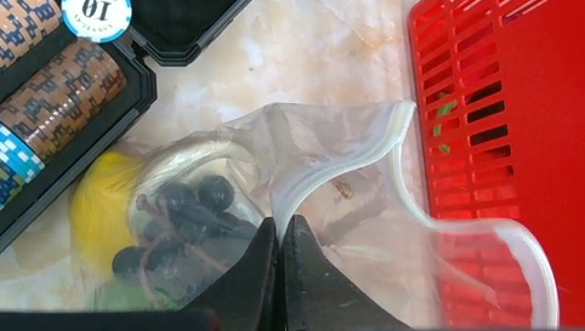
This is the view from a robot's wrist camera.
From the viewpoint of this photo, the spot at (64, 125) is 11 in away.
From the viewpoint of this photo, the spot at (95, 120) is 12 in away.
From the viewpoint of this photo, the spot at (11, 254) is 13 in away.
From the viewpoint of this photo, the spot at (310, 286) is 4 in away.
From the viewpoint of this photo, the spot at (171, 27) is 13 in away.
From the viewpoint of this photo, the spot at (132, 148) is 14 in away.
